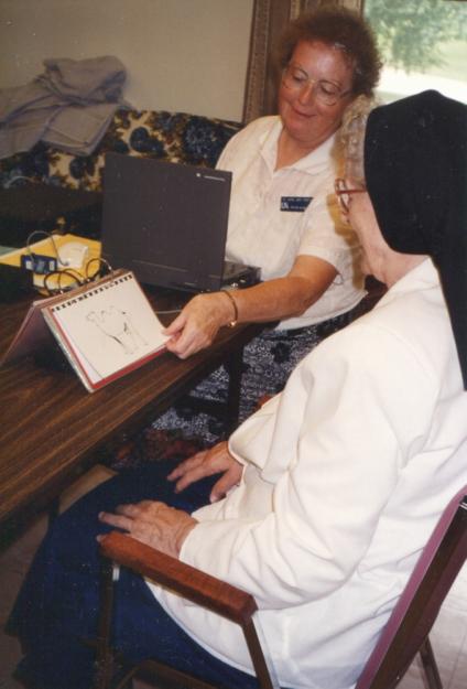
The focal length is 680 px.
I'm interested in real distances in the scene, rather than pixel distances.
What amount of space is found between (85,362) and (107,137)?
2261mm

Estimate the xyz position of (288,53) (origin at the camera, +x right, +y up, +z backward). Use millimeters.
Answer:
(161, 858, -1994)

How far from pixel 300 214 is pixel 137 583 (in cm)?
118

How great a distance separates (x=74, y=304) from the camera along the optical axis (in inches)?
49.7

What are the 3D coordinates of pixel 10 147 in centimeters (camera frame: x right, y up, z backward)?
(-109, 96, -330)

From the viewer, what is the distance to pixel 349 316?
2123 mm

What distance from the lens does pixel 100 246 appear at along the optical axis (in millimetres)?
1743

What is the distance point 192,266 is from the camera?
1.58m

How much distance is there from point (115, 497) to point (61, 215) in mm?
1145

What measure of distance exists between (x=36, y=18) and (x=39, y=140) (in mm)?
744

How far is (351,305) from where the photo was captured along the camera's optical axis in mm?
2105

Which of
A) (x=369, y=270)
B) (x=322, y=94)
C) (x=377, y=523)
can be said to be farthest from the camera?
(x=322, y=94)

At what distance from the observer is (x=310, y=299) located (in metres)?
1.78

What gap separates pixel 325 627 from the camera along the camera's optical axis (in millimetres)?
1028

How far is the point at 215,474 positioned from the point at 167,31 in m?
2.57

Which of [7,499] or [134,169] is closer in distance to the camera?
[7,499]

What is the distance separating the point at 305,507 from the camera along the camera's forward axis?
908mm

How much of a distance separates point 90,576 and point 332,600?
446mm

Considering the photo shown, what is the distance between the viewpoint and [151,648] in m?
1.12

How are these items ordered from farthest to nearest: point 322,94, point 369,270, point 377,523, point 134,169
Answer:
point 322,94, point 134,169, point 369,270, point 377,523

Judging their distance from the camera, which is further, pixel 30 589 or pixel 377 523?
pixel 30 589

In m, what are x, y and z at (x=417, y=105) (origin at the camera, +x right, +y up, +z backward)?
(0.25, 0.32, -0.91)

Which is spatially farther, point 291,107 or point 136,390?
point 291,107
